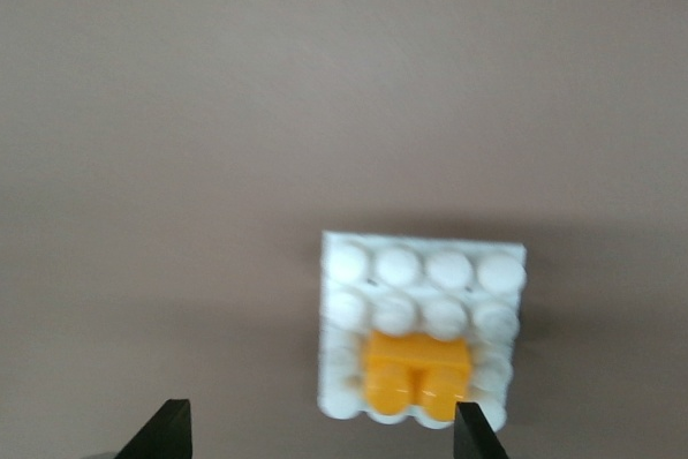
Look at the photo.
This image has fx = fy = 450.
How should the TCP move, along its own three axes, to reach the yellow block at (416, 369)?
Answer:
Shift 0.05 meters right, 0.02 meters down and 0.10 meters forward.
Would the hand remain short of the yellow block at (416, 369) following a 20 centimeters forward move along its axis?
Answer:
nope
